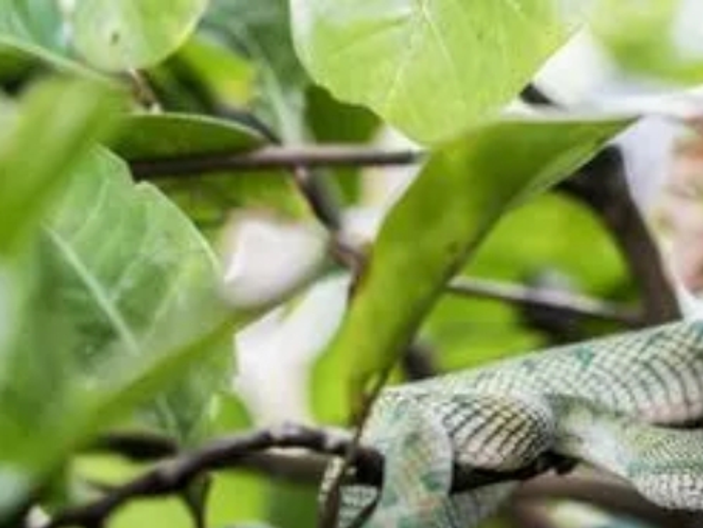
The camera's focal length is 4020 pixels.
<question>Is the thin twig located at (200, 465) nearer than 50 centimeters to the camera or not? (Y/N)</question>
<answer>N</answer>
<question>Guess how far the point at (232, 210) is from the lens.</question>
<answer>86.0 centimeters</answer>
<question>depth of the green leaf located at (446, 238)</question>
<answer>69.1 centimeters</answer>
<question>Could you estimate how far the point at (651, 365) is from the camera?</question>
<answer>84.1 centimeters</answer>
